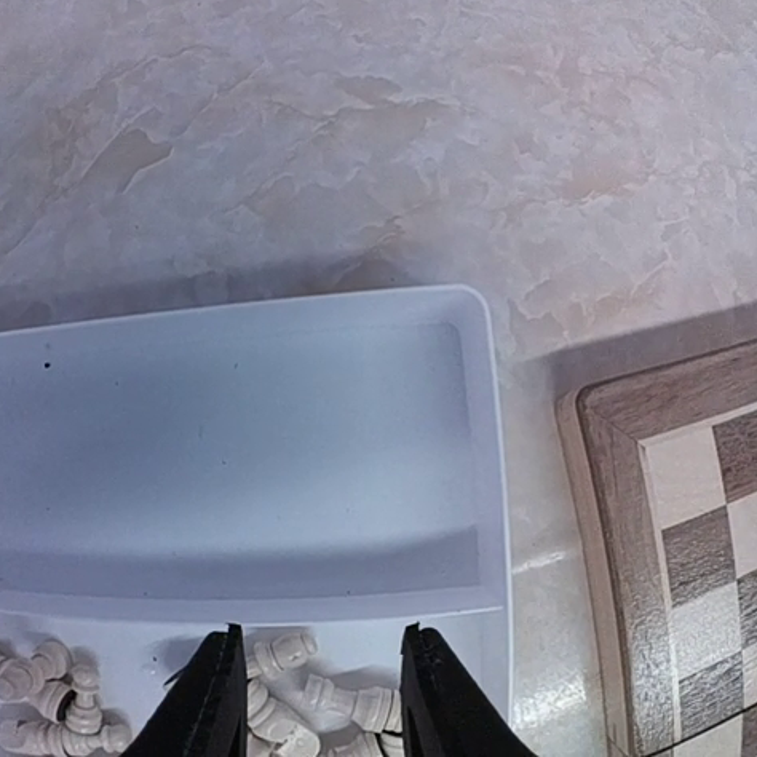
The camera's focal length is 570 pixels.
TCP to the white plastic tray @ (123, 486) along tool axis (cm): 10.5
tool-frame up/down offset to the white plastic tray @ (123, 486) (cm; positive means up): -4.3
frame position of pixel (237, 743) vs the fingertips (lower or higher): lower
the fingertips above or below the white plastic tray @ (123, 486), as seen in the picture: below
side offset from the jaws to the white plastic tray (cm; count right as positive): -7.5
